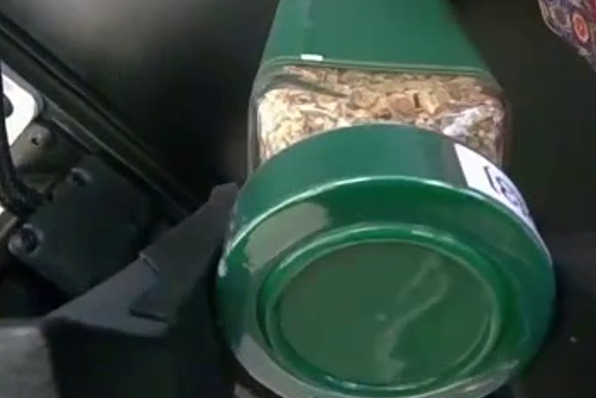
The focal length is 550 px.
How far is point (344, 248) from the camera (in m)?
0.067
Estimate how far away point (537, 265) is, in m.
0.068
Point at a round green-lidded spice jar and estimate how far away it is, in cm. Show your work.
Pixel: (388, 283)
Opposite edges: (219, 271), (551, 271)
Size in the image = 551 - 219 = 332 px
True size ~ 4.2 cm
Depth = focal length * true size / size in the image = 550 * 4.2 / 332 = 7.0 cm
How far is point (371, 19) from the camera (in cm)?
11.2
